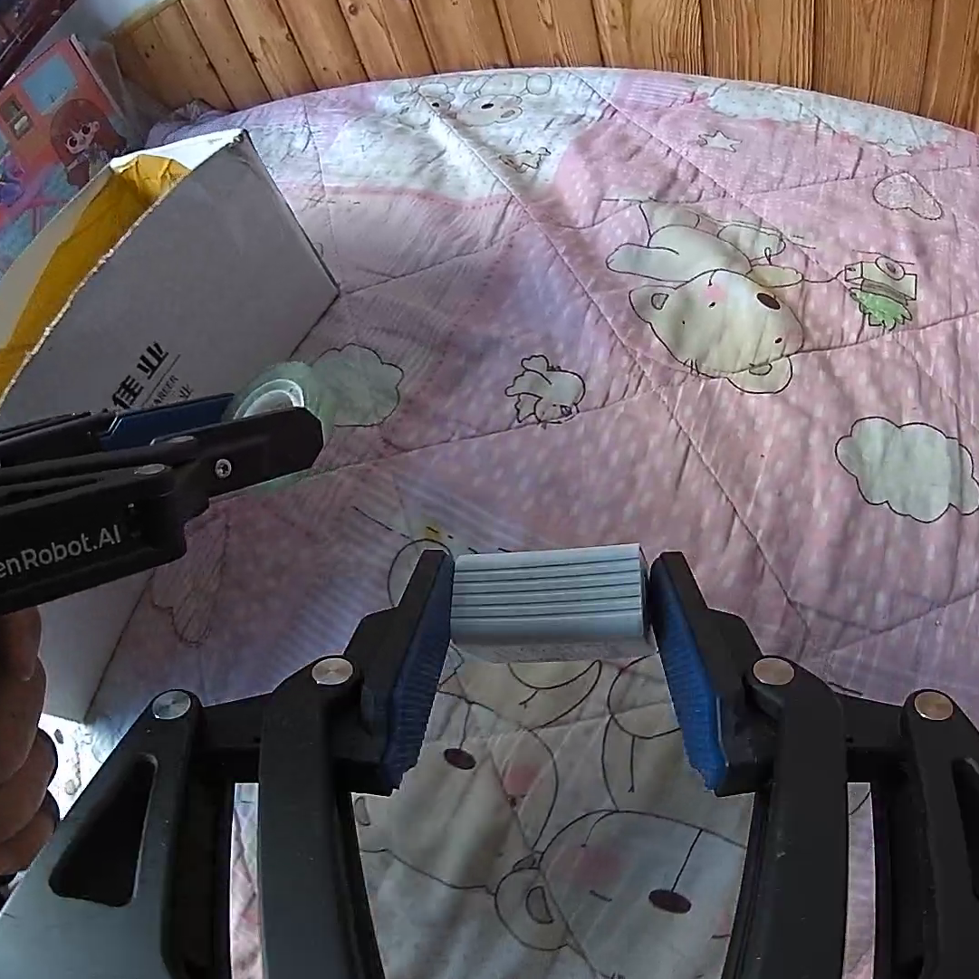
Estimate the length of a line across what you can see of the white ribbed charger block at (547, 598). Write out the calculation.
Actual size ~ 2.2 cm
Opposite edges: (545, 550), (551, 651)
Size in pixels = sqrt((551 - 545)**2 + (651 - 550)**2) = 101 px
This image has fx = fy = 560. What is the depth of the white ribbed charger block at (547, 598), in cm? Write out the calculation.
Depth = focal length * actual size / size in pixels = 560 * 2.2 / 101 = 12.2 cm
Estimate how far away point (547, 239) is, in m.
0.294
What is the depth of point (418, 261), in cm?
30.9
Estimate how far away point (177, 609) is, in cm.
21.5
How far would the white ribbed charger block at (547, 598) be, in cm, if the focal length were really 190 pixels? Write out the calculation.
Depth = focal length * actual size / size in pixels = 190 * 2.2 / 101 = 4.1 cm
